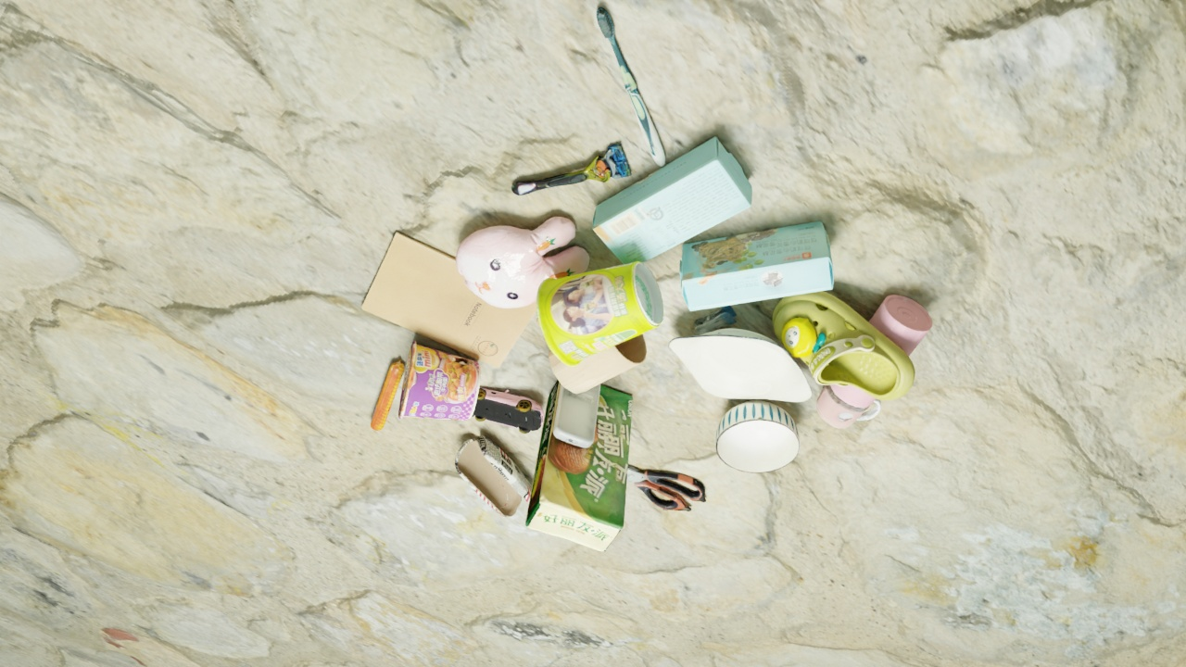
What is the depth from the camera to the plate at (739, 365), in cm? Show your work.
Edges: (669, 345), (811, 395)
True size across the line of sight ≈ 19.7 cm
Size in the image = √((811 − 669)² + (395 − 345)²) = 151 px
Focal length ≈ 850 px
Distance from the camera = focal length × true size / size in the image = 850 × 19.7 / 151 = 110.9 cm
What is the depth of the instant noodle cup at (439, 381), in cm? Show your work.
Edges: (404, 382), (479, 382)
True size across the line of sight ≈ 10.4 cm
Size in the image = 479 − 404 = 75 px
Distance from the camera = focal length × true size / size in the image = 850 × 10.4 / 75 = 117.9 cm
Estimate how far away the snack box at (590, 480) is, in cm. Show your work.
Edges: (604, 385), (576, 543)
True size across the line of sight ≈ 21.7 cm
Size in the image = √((604 − 576)² + (543 − 385)²) = 160 px
Distance from the camera = focal length × true size / size in the image = 850 × 21.7 / 160 = 115.3 cm
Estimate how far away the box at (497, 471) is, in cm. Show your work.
Edges: (462, 444), (521, 503)
True size across the line of sight ≈ 13.0 cm
Size in the image = √((521 − 462)² + (503 − 444)²) = 83 px
Distance from the camera = focal length × true size / size in the image = 850 × 13.0 / 83 = 133.1 cm
